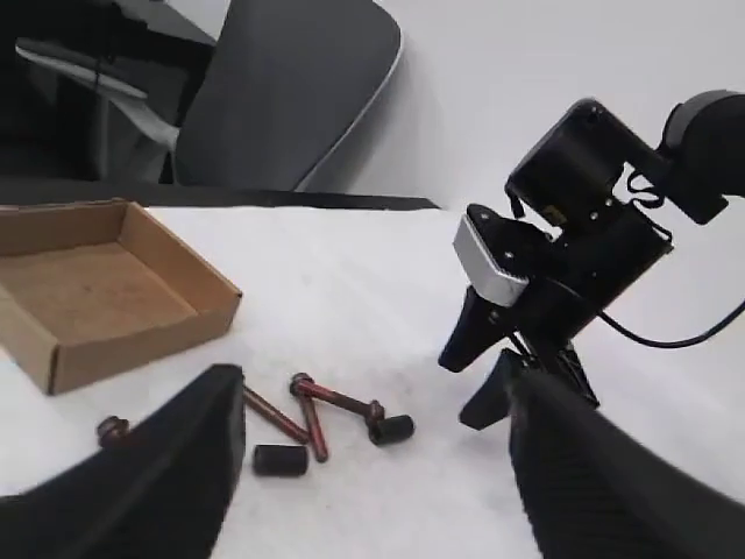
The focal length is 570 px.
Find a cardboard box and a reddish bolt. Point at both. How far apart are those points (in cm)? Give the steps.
Cardboard box: at (105, 294), depth ≈ 45.3 cm
Reddish bolt: at (374, 412), depth ≈ 43.7 cm
Gap in the image plane ≈ 22.9 cm
Depth gap = 45.3 − 43.7 = 1.6 cm
Total distance = √(gap in the image plane² + depth gap²) = √(22.9² + 1.6²) = 23.0 cm
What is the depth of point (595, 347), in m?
0.738
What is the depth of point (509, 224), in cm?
35.4
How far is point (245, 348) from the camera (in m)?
0.463
